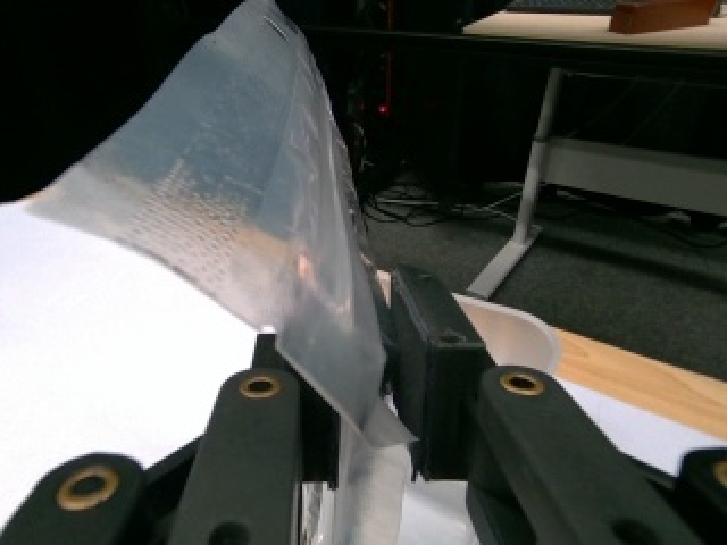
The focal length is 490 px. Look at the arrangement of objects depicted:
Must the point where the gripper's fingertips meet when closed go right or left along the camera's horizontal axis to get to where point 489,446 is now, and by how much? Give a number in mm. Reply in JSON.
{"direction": "right", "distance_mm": 20}

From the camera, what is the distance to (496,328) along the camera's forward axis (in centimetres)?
31.2

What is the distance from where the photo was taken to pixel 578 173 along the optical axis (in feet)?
5.024

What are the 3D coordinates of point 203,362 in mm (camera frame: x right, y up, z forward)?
(-117, -66, 351)

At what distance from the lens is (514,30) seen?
1.009m

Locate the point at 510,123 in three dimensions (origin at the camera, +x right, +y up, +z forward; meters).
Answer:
(0.544, 0.558, 1.907)

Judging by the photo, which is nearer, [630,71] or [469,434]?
[469,434]

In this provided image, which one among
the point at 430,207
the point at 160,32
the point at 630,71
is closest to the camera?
the point at 630,71

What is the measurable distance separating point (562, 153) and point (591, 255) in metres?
0.371

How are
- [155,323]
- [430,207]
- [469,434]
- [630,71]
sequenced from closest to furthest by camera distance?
[469,434], [155,323], [630,71], [430,207]

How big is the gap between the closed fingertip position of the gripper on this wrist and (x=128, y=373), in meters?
0.289

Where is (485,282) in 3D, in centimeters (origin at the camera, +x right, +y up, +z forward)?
(35.8, -3.1, 151.1)

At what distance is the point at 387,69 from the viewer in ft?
6.405

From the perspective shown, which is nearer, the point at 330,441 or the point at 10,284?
the point at 330,441

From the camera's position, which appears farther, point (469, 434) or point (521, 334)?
point (521, 334)

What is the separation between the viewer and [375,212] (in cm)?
194.8

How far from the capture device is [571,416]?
0.067 meters

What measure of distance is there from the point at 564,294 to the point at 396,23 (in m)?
1.129

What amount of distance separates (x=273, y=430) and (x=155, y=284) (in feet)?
1.333

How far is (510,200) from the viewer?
191.9 centimetres

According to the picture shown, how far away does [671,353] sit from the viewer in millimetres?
1313

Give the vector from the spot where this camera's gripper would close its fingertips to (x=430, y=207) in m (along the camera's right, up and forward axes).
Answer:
(0.262, 0.264, 1.873)

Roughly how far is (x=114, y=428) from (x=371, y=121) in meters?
1.853

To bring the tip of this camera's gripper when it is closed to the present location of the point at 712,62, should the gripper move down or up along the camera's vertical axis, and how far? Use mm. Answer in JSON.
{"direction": "up", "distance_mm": 327}

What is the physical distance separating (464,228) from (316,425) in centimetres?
181.7

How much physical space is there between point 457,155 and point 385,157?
45.7cm

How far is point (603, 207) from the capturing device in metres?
1.927
